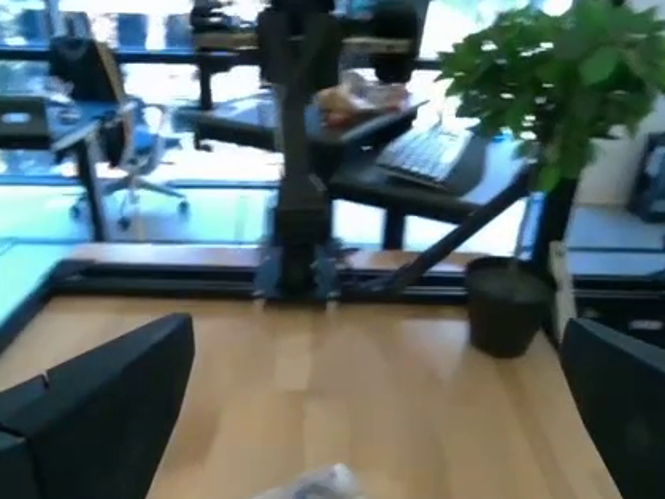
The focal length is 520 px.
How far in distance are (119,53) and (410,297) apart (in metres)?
2.994

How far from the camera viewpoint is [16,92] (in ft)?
6.036

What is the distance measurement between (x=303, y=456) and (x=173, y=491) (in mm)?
127

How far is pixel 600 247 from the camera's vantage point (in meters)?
2.872

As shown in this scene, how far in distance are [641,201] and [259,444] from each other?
3.468 m

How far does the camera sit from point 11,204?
129.22 inches

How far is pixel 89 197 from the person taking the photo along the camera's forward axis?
2.381 m

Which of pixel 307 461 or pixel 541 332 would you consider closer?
pixel 307 461

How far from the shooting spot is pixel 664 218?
323.1cm

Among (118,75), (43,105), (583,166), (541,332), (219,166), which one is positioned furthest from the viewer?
(219,166)

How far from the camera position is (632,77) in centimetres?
48.6

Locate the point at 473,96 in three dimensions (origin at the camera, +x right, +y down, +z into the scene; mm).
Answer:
(155, -168, 565)

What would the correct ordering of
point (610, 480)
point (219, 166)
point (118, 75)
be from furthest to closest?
point (219, 166) → point (118, 75) → point (610, 480)

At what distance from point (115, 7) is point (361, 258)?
2982 mm

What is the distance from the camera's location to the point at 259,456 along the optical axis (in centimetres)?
51.3

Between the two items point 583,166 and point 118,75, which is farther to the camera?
point 118,75

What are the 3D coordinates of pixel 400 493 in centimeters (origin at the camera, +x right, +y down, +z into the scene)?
(6.4, 22.9, 47.9)

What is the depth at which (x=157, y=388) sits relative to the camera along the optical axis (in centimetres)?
8.9

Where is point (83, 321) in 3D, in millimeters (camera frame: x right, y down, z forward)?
(-345, 100, 708)

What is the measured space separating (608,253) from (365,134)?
2192mm

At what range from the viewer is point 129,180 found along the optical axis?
9.959 ft

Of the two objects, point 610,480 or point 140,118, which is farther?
point 140,118
